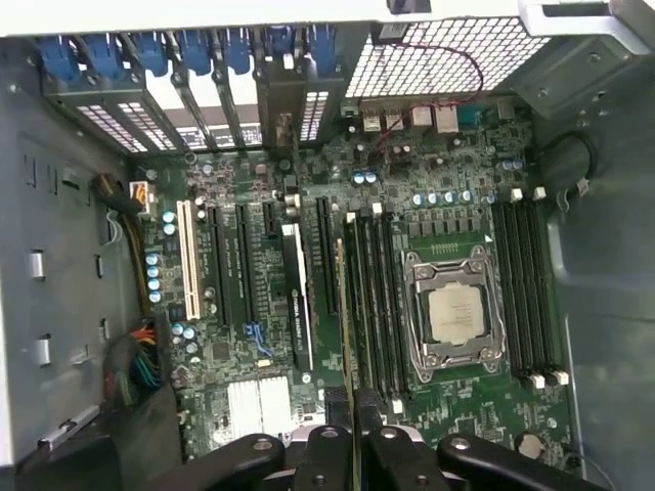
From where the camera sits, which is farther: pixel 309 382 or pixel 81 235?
pixel 309 382

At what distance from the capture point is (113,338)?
248 millimetres

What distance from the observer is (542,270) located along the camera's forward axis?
331mm

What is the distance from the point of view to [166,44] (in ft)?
0.62

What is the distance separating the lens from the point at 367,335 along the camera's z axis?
0.31 meters

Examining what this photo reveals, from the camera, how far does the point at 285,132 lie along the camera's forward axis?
0.854 feet

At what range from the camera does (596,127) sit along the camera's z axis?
27.7 centimetres

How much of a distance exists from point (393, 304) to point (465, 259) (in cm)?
6.8

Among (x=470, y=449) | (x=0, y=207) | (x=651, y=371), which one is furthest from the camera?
(x=651, y=371)

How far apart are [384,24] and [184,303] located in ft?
0.74

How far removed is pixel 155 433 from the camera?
9.05 inches

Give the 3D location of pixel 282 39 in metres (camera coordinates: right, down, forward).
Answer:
(-0.022, -0.104, 0.198)

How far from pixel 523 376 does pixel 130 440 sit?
282mm

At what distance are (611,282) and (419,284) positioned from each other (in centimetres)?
13.2

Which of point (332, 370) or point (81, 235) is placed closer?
point (81, 235)

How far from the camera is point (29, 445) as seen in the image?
0.16 meters

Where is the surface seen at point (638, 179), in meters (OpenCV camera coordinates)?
(0.193, -0.044, 0.249)

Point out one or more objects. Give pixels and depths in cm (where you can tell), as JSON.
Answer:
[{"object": "ram", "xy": [349, 339]}, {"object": "socket", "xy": [456, 312], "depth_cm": 31.7}]
